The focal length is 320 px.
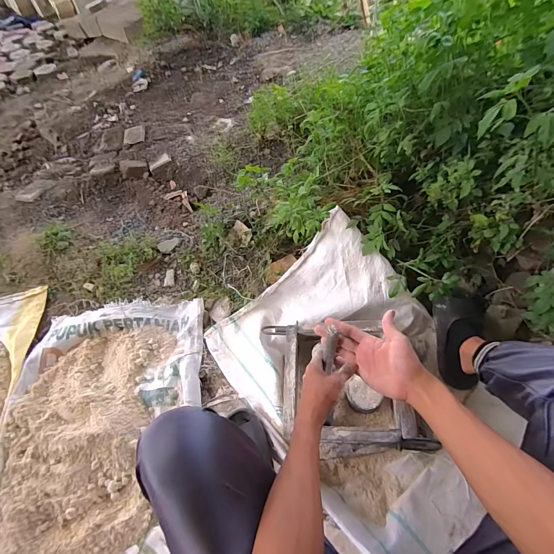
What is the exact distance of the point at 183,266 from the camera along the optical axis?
1.064 metres

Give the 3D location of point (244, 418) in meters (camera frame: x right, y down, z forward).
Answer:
(-0.076, 0.328, 0.740)

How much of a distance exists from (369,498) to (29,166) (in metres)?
2.462

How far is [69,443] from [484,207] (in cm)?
112.9

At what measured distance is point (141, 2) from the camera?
197.6 centimetres

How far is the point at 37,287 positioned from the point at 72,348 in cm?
31.8

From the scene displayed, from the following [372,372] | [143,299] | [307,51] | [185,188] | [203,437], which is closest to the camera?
[203,437]

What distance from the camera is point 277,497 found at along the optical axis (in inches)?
12.61

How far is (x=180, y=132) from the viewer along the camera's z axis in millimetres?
1517

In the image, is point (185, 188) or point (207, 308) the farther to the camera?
point (185, 188)

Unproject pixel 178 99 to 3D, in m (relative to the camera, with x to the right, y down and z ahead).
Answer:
(-0.541, -0.970, 1.746)

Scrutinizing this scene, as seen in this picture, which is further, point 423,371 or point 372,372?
point 372,372

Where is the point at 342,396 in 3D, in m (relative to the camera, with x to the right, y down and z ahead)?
(0.144, 0.264, 0.702)

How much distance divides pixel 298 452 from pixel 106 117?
1923mm

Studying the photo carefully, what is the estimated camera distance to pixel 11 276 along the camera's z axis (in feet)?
3.603

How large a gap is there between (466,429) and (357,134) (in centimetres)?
83.1

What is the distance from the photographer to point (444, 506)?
0.623 m

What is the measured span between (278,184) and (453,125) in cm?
46.3

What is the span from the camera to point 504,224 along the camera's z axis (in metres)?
0.718

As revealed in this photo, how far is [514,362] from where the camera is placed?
512 millimetres

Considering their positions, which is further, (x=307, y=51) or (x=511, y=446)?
(x=307, y=51)

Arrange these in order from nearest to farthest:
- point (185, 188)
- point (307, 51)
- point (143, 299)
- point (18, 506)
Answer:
point (18, 506) < point (143, 299) < point (185, 188) < point (307, 51)

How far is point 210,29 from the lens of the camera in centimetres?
195.4
